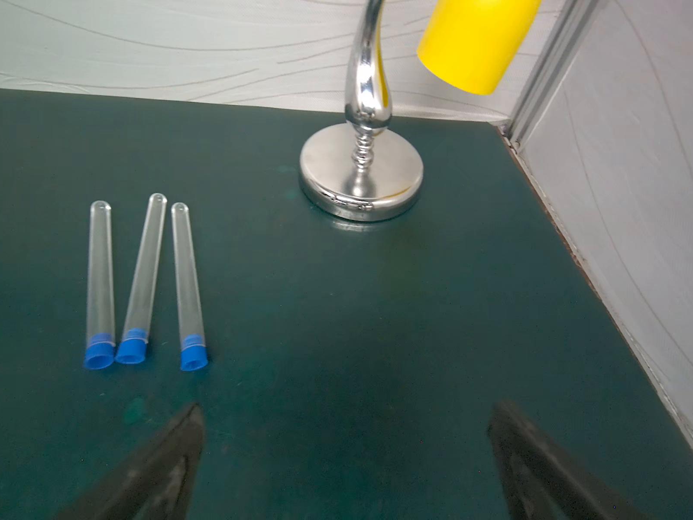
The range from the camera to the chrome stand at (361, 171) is 32.8 cm.
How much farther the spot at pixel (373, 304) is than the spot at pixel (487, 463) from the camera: 6.0 cm.
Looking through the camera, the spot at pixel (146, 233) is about 27.3 cm away.
